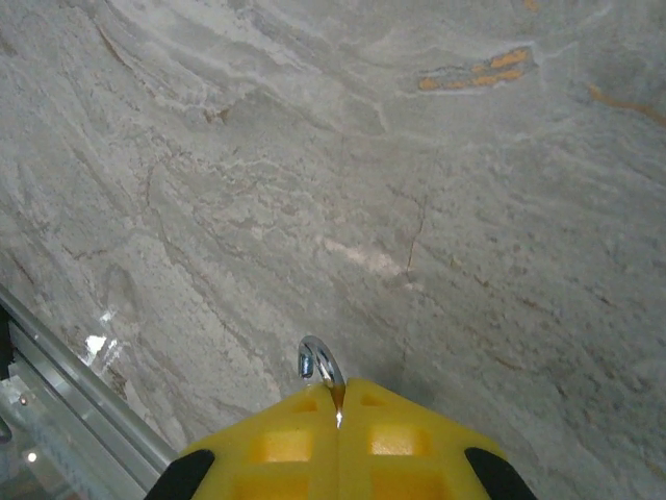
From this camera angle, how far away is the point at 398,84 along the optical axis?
9.4 centimetres

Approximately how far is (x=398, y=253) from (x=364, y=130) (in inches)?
1.26

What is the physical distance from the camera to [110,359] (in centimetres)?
22.0

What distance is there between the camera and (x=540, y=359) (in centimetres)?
9.0

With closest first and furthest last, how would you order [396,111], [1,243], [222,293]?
[396,111] → [222,293] → [1,243]

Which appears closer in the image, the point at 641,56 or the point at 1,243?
the point at 641,56

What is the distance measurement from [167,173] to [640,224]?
0.143m

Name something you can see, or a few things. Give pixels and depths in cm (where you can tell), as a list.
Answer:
- marble table (447, 188): 9.3 cm
- padlock (317, 365)

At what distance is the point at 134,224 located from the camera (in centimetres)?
17.2

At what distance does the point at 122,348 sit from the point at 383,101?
0.185m

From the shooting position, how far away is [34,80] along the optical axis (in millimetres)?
191

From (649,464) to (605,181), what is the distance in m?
0.059

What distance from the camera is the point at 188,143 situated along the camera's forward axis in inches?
5.50

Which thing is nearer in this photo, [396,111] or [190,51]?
[396,111]

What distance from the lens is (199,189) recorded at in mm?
143

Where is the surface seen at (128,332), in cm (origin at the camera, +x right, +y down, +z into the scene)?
(-10.2, 4.1, 20.0)

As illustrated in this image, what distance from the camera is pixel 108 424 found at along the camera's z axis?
244 millimetres

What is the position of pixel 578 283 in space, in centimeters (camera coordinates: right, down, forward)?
(5.0, 0.7, 8.2)
